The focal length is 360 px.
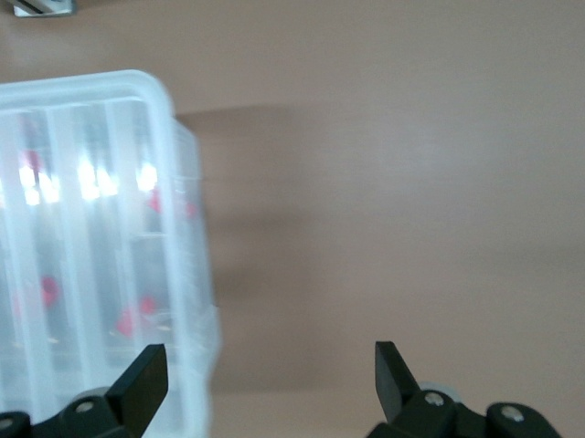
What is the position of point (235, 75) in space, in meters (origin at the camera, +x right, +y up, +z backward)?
(-0.084, 0.206, -0.500)

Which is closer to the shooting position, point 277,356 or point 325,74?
point 325,74

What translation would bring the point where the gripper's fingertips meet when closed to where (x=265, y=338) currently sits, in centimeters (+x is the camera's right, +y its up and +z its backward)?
(-3.3, -11.9, -36.9)

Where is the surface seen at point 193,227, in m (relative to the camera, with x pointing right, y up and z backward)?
(-0.141, -0.010, -0.491)

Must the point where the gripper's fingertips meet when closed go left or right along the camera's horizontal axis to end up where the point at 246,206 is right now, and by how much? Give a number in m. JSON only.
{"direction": "left", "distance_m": 0.060}

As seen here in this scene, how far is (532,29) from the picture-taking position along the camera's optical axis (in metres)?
0.47

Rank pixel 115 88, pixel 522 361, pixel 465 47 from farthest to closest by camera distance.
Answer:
pixel 522 361
pixel 465 47
pixel 115 88

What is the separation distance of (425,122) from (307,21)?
215 mm

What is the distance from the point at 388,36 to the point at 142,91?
33.6 centimetres

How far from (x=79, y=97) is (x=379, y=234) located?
0.40 meters

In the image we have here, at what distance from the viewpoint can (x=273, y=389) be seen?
537 millimetres

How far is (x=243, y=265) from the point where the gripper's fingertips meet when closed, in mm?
369

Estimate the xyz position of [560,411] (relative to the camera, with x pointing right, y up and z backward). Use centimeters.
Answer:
(38.5, -27.7, -50.9)

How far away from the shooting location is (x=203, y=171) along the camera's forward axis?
51.7 cm

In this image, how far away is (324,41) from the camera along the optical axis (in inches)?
19.12

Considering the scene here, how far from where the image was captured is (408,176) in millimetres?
496

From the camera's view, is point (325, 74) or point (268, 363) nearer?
point (325, 74)

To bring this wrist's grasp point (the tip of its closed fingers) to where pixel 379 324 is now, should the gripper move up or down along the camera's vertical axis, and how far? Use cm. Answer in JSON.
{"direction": "down", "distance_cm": 9.3}

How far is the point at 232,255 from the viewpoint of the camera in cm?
52.7

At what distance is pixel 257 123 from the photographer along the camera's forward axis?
1.656 ft

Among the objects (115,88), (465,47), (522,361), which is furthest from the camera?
(522,361)

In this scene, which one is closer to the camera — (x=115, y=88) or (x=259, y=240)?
(x=115, y=88)

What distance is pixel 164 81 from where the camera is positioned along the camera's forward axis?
506mm

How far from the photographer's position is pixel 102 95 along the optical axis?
1.116 feet

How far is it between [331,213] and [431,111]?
0.645ft

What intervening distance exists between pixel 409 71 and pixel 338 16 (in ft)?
0.40

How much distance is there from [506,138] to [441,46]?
0.15 meters
